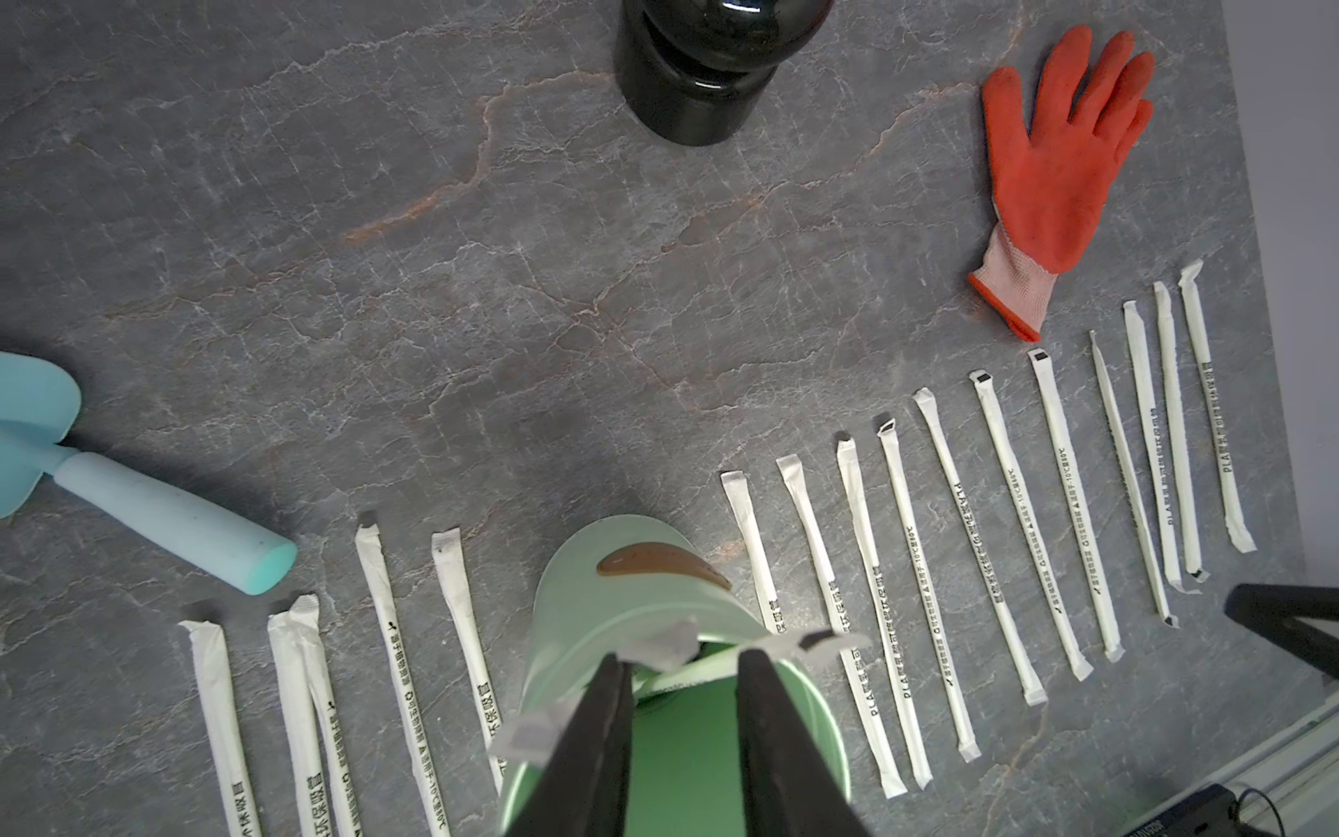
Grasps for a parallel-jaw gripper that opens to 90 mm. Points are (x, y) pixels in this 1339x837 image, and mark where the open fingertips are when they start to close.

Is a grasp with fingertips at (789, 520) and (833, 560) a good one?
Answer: No

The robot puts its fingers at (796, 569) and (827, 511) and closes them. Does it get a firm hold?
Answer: No

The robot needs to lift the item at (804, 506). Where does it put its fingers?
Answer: [[793, 555], [833, 537]]

